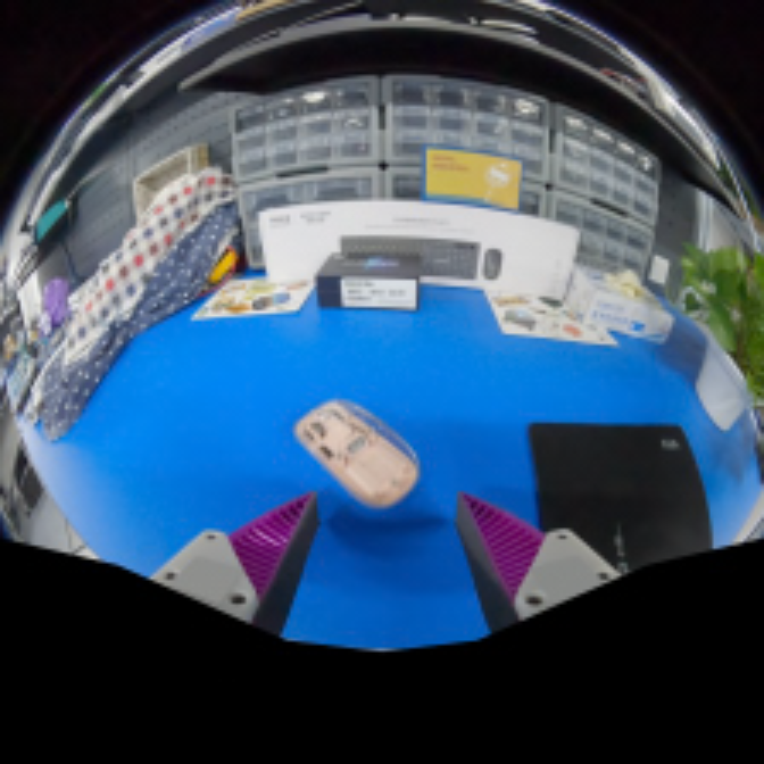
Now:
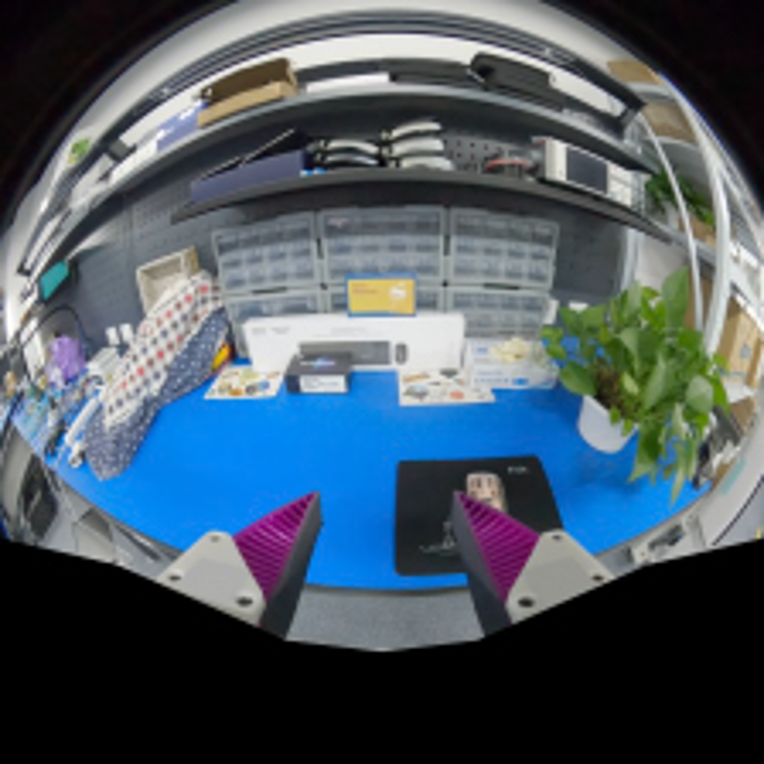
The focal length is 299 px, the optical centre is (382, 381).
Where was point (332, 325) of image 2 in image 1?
[395, 213]
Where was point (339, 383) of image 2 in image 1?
[407, 291]
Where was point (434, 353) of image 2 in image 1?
[536, 271]
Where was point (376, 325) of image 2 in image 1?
[463, 218]
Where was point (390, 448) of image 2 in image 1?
[506, 399]
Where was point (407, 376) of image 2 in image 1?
[499, 298]
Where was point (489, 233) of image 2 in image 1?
[596, 142]
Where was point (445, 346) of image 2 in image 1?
[550, 264]
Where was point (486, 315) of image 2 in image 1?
[590, 238]
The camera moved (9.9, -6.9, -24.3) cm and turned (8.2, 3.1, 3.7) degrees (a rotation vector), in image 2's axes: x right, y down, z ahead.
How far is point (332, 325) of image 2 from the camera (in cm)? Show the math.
Same point in image 1: (395, 213)
Lens distortion: too large to triangulate
Depth by eye: about 67.8 cm
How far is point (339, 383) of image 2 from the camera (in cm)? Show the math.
Same point in image 1: (407, 291)
Lens distortion: small
Corrected for the turn = (407, 291) rotated by (-8.2, -3.1, -3.7) degrees = (386, 335)
Disparity in y = 335 - 383 = -48 px
Pixels from centre = 335 - 381 = -46 px
Depth = (focal length * move down - pixels from centre * move ahead) / disparity = (299 * (-6.9) - (-46) * (-24.3)) / (-48) = (-2063.1 - 1117.8) / (-48) = -3180.9 / (-48) = 66.3 cm
